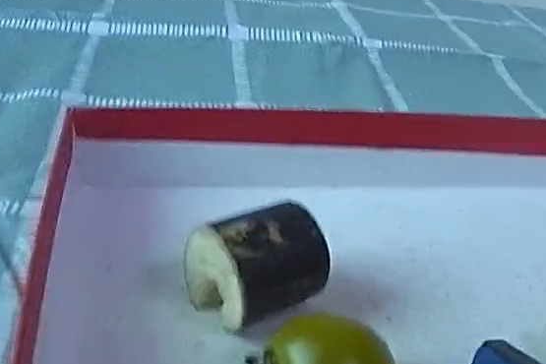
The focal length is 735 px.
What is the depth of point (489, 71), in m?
0.474
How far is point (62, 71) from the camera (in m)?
0.406
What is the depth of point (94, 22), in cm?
47.5
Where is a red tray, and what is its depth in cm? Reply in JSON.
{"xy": [350, 126], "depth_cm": 30.7}
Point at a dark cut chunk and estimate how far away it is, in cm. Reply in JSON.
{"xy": [257, 265], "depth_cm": 21.4}
